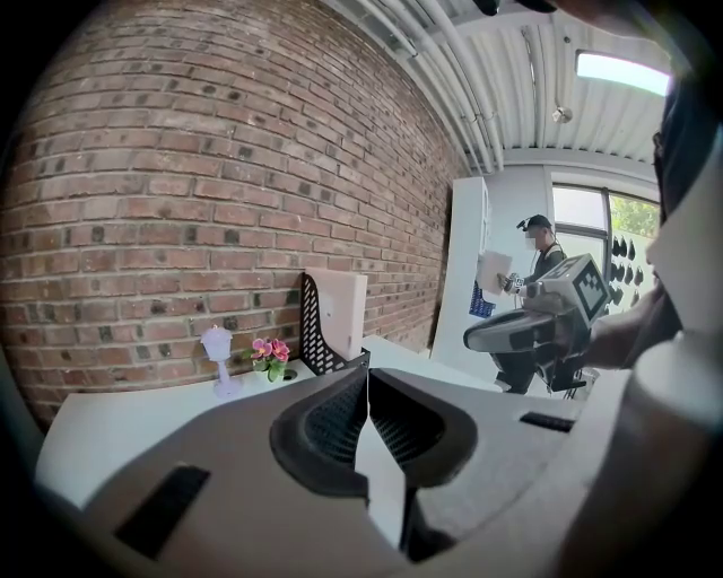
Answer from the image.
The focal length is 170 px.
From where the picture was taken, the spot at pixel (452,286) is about 131.5 cm away.
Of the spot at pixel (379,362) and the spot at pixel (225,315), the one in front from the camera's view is the spot at pixel (225,315).
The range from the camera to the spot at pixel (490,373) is 109.8 cm.
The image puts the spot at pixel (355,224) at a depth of 65.5 cm.
